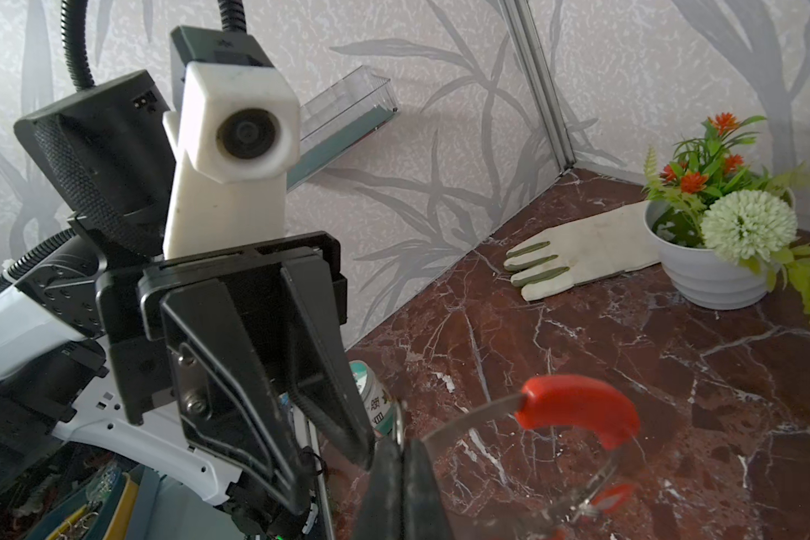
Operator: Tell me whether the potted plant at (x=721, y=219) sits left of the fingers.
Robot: No.
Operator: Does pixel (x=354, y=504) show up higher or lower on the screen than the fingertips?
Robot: Lower.
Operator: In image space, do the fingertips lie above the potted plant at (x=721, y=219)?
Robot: No.
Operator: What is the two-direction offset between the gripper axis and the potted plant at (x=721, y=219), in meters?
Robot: Right 0.309 m, down 0.052 m.
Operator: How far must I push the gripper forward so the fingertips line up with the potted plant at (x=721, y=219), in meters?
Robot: 0.256 m.
